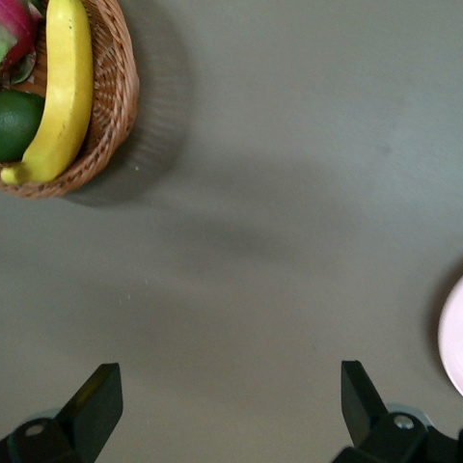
**How far off is the green fruit from the fingertips in each gripper direction?**
0.234 m left, 0.147 m up, 0.223 m forward.

**Give me the in-plane correction for aiming the gripper at the banana.**
0.187 m left, 0.118 m up.

**The banana — depth?**
0.366 m.

